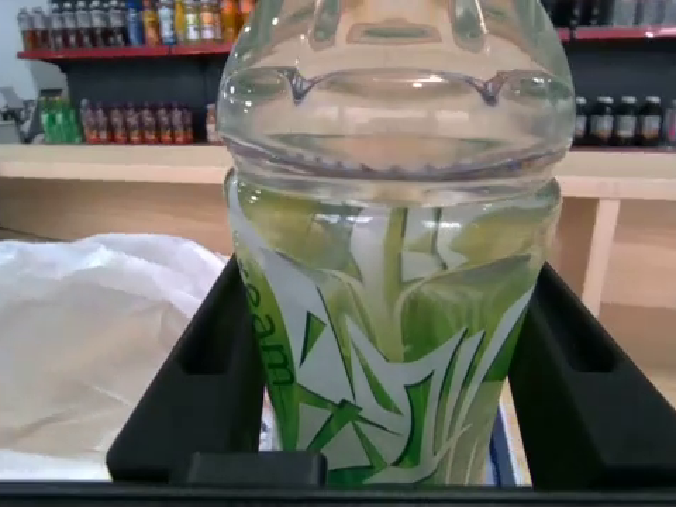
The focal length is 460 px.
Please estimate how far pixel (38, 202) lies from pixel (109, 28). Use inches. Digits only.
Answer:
61.7
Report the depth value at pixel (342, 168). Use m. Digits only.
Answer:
0.076
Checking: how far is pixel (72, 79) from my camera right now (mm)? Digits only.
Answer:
2200
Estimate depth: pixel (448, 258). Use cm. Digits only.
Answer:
7.5
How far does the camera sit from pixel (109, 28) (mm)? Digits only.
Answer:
1918
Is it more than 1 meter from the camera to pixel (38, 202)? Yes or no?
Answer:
No
